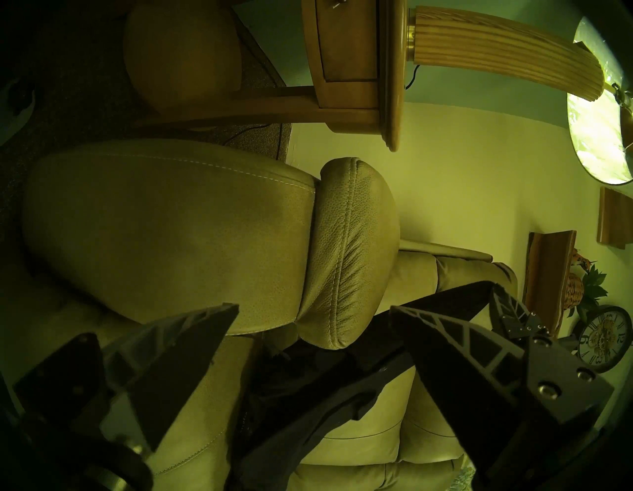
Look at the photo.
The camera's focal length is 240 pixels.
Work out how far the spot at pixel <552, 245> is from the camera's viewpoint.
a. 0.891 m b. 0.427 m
a.
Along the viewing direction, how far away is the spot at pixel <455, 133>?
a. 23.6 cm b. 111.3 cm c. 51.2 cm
b.
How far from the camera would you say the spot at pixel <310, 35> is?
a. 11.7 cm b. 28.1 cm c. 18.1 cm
b.
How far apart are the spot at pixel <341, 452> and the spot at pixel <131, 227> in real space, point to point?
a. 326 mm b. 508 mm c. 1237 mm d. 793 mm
d.
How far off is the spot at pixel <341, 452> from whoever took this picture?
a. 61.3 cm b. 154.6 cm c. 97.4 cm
a.
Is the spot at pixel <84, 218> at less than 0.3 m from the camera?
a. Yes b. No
a.
